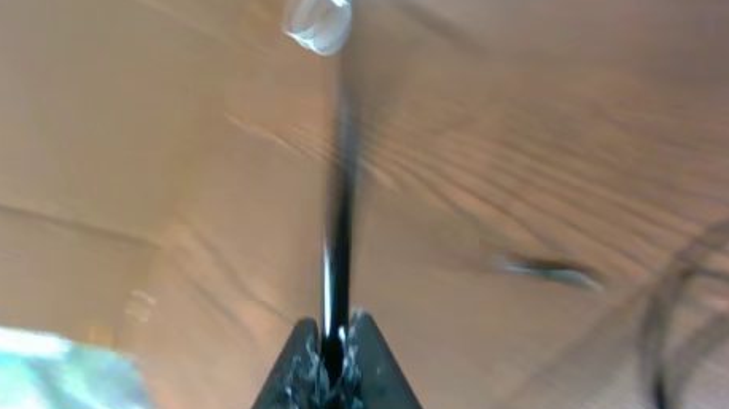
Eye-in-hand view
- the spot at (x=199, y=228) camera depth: 32.7 in.
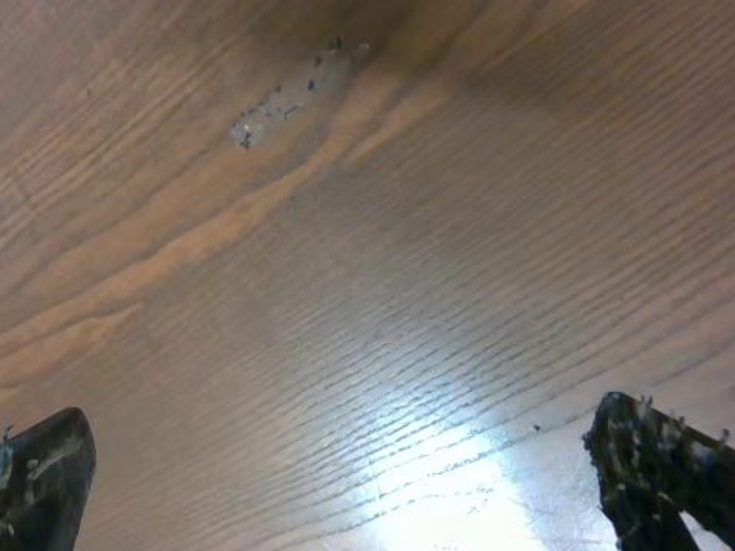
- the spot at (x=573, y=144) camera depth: 9.2 in.
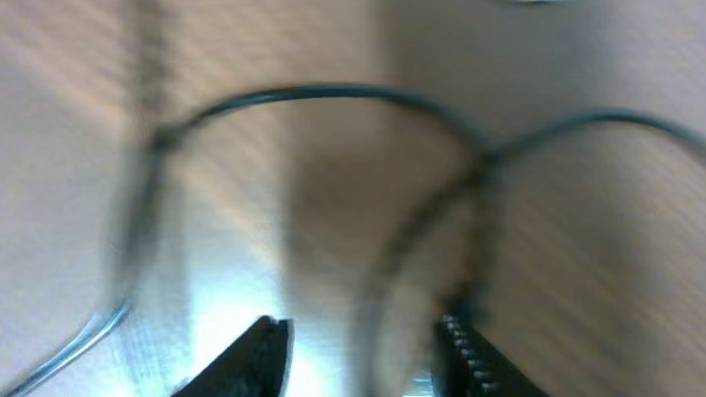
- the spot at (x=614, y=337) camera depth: 6.4 in.
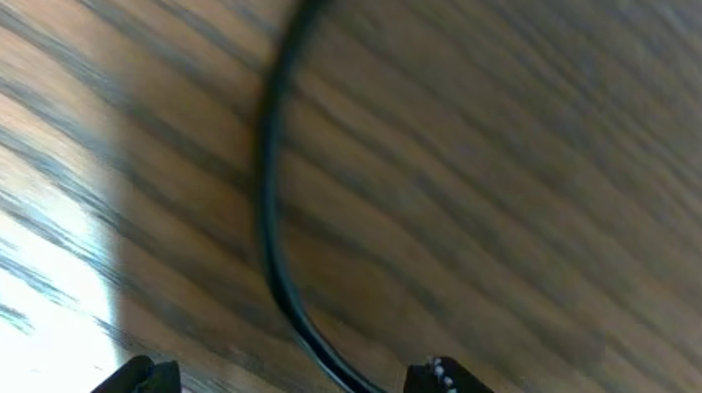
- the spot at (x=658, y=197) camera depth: 5.1 in.
